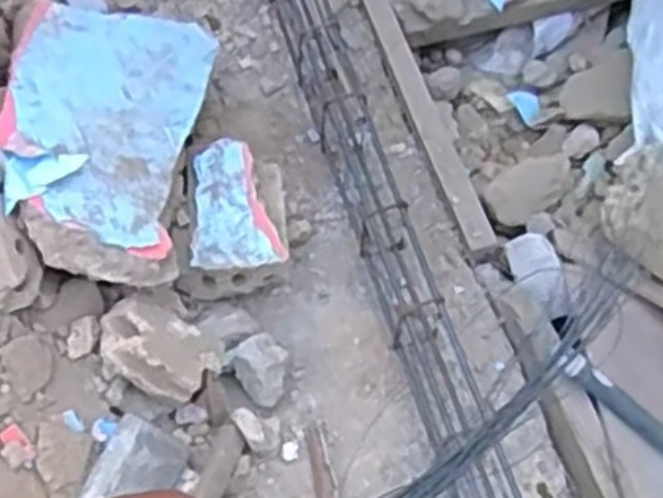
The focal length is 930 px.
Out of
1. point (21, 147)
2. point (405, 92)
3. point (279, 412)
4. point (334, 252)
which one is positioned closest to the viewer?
point (21, 147)

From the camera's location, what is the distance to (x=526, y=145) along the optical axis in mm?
1768

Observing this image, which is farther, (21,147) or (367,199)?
(367,199)

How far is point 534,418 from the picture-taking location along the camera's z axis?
144.1 cm

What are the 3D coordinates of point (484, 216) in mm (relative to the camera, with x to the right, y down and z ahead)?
(254, -53, 1598)

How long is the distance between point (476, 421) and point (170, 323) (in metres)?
0.477

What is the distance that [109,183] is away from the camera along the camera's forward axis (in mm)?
1315

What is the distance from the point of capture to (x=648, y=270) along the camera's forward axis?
1550 mm

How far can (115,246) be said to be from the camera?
4.151ft

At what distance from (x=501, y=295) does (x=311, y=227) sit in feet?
1.095

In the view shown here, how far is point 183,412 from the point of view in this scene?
1.365 meters

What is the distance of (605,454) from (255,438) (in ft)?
1.692

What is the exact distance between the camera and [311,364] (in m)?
1.472

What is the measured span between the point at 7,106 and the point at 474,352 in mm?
811

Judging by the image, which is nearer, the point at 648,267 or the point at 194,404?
the point at 194,404

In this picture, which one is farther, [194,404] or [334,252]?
[334,252]

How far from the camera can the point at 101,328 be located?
134.5cm

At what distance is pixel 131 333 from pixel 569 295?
27.74 inches

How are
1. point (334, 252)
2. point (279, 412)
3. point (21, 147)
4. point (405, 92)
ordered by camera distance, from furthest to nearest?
point (405, 92)
point (334, 252)
point (279, 412)
point (21, 147)

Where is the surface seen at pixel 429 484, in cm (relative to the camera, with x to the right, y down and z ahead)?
(14.4, 34.9, 137.9)

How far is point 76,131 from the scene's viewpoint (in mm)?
1331

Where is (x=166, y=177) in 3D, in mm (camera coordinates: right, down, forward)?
(-246, -106, 1383)

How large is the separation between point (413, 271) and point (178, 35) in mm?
547
